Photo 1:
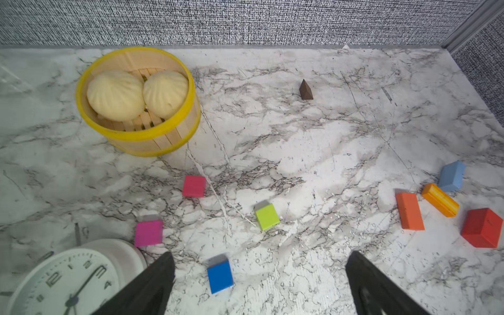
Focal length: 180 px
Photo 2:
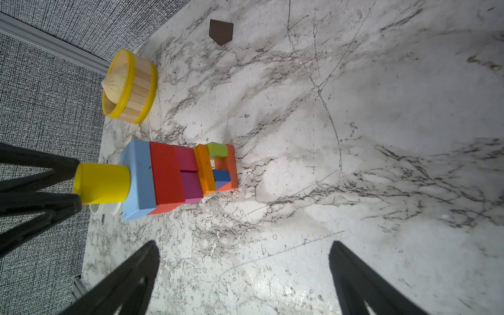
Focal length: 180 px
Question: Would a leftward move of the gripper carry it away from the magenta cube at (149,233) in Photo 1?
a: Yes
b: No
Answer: b: No

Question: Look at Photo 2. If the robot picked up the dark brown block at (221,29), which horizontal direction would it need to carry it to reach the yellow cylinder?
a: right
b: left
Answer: b: left

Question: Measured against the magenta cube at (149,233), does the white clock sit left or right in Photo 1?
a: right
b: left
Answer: b: left

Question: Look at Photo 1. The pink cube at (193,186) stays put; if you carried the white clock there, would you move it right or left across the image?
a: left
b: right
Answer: b: right

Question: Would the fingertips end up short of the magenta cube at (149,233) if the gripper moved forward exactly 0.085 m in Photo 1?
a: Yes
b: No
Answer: a: Yes

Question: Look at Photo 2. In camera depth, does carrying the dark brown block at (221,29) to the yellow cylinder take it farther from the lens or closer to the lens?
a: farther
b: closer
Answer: b: closer

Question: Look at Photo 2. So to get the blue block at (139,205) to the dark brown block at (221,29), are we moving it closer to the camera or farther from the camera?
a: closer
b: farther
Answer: b: farther

